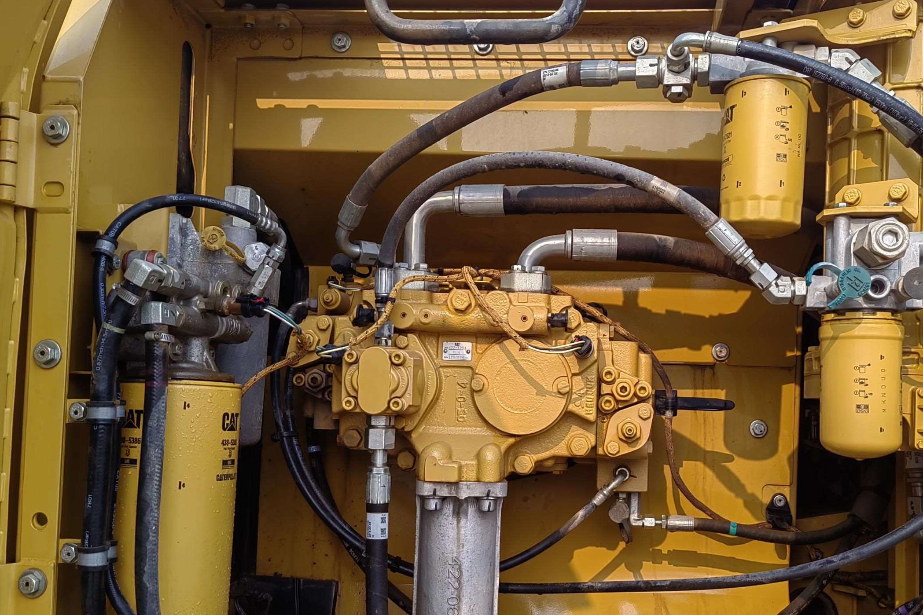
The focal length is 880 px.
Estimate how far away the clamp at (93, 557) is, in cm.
100.0
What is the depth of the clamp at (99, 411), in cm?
100.0
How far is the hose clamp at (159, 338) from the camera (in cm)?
86.0
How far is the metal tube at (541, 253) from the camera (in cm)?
109.5
